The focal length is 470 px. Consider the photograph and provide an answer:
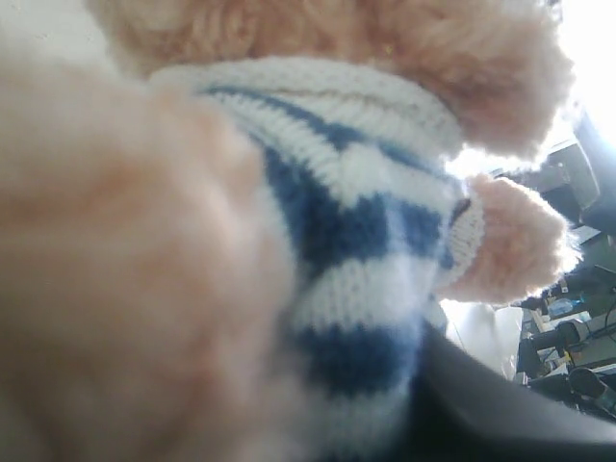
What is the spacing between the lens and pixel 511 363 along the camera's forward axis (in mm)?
1283
